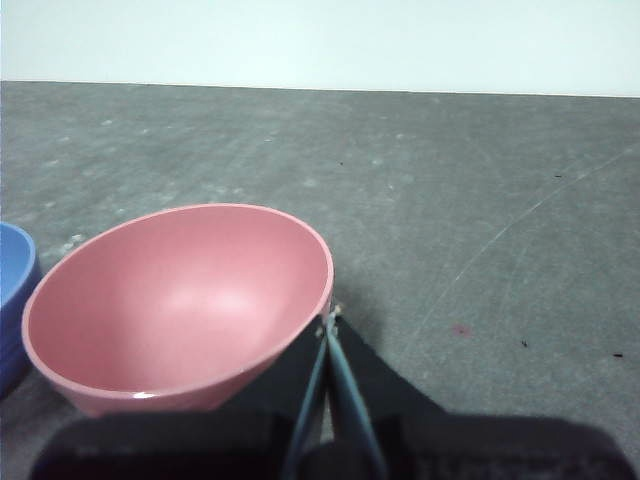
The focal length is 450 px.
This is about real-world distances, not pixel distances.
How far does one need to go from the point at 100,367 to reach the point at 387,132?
456mm

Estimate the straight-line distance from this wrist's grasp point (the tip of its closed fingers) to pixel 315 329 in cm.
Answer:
1.0

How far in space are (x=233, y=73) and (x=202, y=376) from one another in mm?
643

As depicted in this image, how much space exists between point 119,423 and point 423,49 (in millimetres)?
733

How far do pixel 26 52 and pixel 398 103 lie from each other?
699mm

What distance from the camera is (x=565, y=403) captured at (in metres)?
0.25

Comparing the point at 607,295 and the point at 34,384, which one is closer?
the point at 34,384

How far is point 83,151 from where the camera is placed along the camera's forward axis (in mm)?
563

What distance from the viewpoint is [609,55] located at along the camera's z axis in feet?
2.12

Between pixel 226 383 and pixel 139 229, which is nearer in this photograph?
pixel 226 383

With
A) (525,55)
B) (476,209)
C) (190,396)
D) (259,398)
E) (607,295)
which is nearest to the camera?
(259,398)

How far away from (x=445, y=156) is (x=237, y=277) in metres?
0.32

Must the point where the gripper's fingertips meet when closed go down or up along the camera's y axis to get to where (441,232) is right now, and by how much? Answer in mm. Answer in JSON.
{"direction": "up", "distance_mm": 35}

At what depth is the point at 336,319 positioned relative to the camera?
0.12 m

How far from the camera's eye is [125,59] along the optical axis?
80.6 centimetres

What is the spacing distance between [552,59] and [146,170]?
1.926ft

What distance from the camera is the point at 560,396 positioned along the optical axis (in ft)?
0.82

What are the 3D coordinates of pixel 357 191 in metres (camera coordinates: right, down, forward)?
(0.030, -0.048, 0.453)

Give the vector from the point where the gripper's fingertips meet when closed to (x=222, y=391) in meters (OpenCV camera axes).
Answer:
(-0.035, 0.020, 0.024)

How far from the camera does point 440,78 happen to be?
2.337 ft

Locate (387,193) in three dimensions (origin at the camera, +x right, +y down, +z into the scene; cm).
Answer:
(5.9, -4.5, 44.7)

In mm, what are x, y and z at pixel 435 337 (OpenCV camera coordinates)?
(69, 63, 288)

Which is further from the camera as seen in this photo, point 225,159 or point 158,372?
point 225,159

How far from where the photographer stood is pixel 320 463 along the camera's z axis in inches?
2.52

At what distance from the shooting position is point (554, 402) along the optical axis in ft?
0.81

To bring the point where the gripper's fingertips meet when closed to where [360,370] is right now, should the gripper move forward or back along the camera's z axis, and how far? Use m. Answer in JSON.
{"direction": "back", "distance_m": 0.028}

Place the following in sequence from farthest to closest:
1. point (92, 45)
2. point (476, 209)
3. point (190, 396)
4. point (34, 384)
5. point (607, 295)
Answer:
point (92, 45)
point (476, 209)
point (607, 295)
point (34, 384)
point (190, 396)
